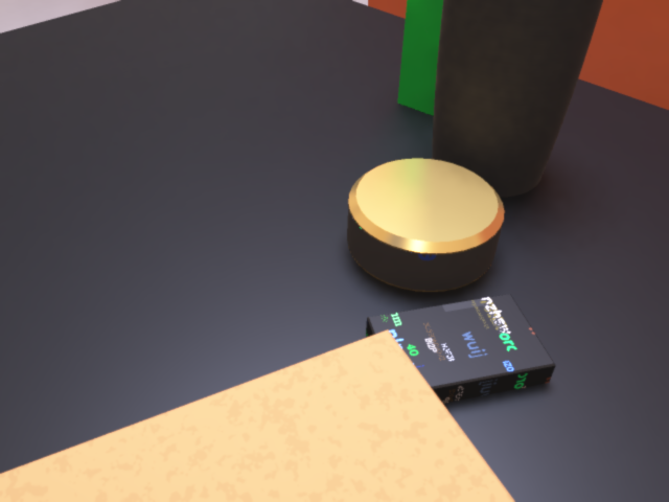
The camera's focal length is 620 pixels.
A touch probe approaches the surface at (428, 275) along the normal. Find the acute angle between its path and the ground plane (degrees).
0
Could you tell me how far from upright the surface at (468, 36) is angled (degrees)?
1
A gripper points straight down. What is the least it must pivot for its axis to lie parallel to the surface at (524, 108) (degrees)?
3
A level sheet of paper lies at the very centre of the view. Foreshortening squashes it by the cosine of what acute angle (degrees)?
49
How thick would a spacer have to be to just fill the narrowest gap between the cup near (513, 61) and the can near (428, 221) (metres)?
0.020
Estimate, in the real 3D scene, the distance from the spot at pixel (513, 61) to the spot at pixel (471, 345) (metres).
0.157
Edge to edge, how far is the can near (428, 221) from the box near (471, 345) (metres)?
0.018
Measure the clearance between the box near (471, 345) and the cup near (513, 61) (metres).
0.101
